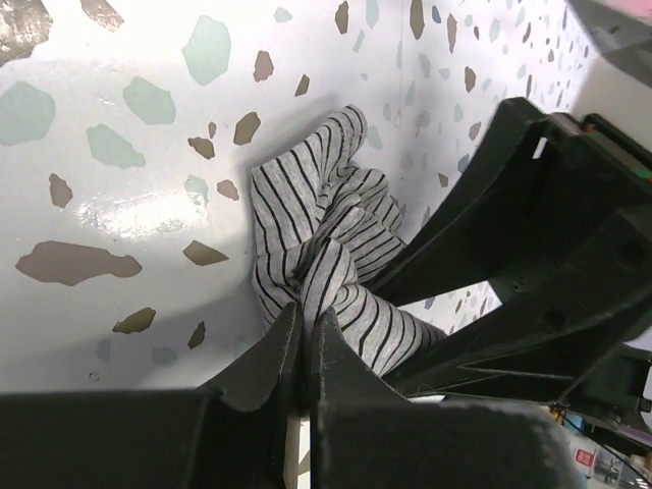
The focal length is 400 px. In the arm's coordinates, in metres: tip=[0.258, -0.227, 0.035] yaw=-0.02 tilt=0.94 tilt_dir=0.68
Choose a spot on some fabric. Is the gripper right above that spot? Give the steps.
Fabric: pixel (329, 218)
Going straight down, the gripper lands at: (280, 299)
Gap right in the image ~ 0.024 m
Gap up in the image ~ 0.029 m
Image right, in the arm's axes = (cos(yaw), sin(yaw)) = (cos(-0.02), sin(-0.02)) = (1.000, -0.020)
Image up, in the arm's axes = (-sin(yaw), cos(yaw)) = (0.020, 1.000)
Move = gap right * image right + gap up * image up = 0.024 * (1.000, -0.020) + 0.029 * (0.020, 1.000) = (0.025, 0.029) m
New position = tip + move = (0.258, -0.227) + (0.025, 0.029) = (0.283, -0.198) m
Length of the move = sqrt(0.025**2 + 0.029**2) = 0.038 m
Lined up (within 0.02 m)? 0.038 >= 0.02, so no
